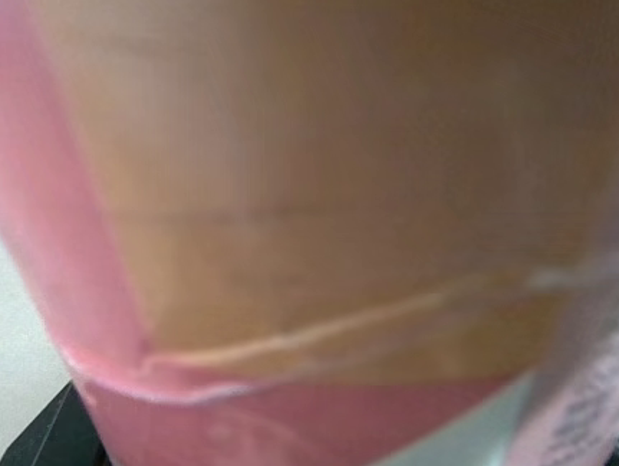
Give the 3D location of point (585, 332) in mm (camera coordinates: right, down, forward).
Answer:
(28, 10, 56)

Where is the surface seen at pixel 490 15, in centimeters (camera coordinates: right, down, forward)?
(1.4, -1.7, 4.4)

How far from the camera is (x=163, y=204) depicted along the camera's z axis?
5.1 cm

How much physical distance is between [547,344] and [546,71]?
0.026 meters

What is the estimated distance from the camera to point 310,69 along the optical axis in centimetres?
4.5

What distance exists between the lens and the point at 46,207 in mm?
56

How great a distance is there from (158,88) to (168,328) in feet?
0.074

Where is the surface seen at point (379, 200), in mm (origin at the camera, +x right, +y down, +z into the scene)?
(6, -3, 48)

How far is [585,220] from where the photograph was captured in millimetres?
52

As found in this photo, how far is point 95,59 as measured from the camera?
0.160 ft

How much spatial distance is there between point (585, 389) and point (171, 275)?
44 millimetres

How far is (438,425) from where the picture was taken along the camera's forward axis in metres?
0.055

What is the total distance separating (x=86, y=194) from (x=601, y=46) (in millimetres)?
46

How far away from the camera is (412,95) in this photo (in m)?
0.045

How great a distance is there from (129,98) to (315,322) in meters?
0.026

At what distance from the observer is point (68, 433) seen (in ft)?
0.218

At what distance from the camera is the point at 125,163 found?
0.051 metres

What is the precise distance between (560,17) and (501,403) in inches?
1.38
